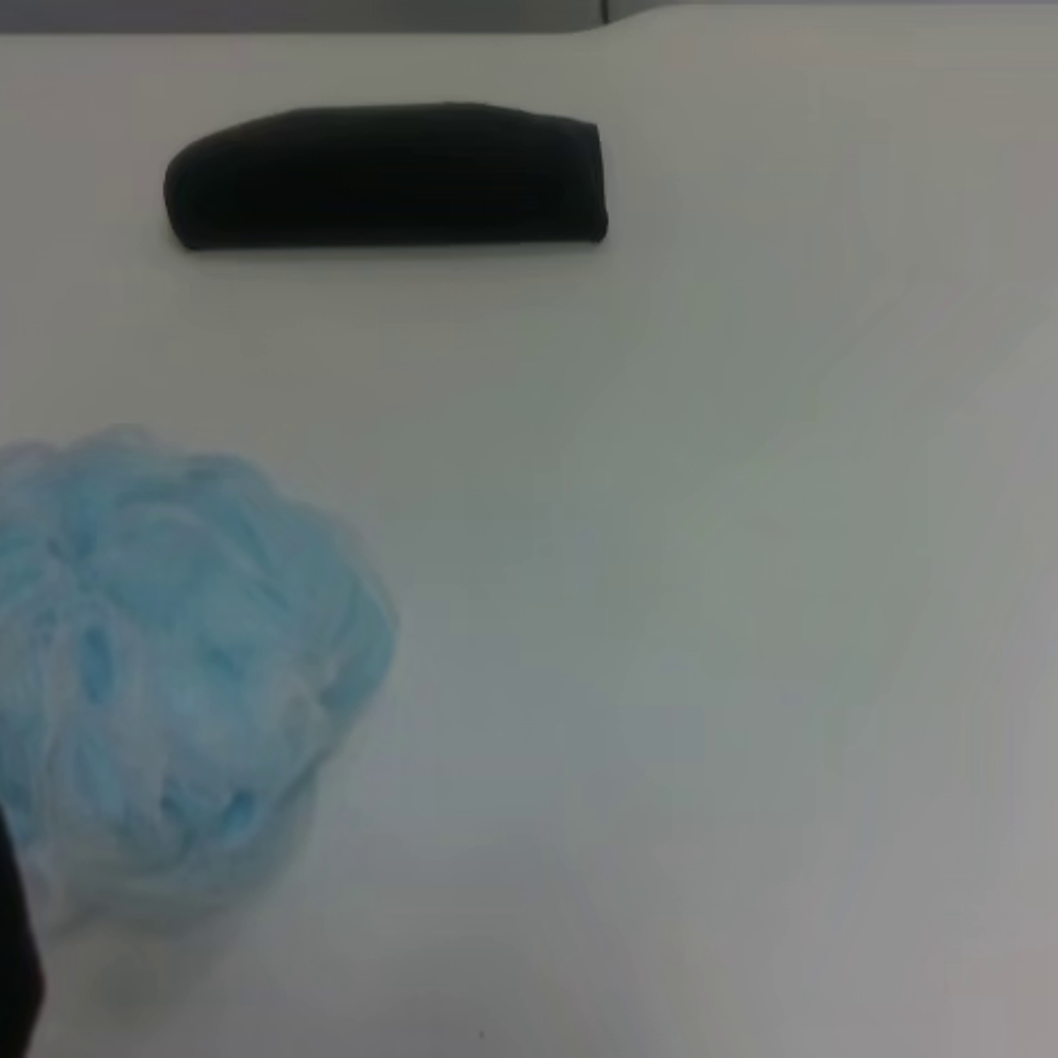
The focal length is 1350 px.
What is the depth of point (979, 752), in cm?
40.4
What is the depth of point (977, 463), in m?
0.464
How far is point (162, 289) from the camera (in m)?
0.534
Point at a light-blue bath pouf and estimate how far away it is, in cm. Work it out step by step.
Position in the image: (179, 633)
Edges: (175, 452), (175, 915)
Size in the image = 915 − 452 = 463 px
True size ≈ 12.1 cm
Distance = focal length × true size ÷ size in the image = 1350 × 12.1 ÷ 463 = 35.3 cm
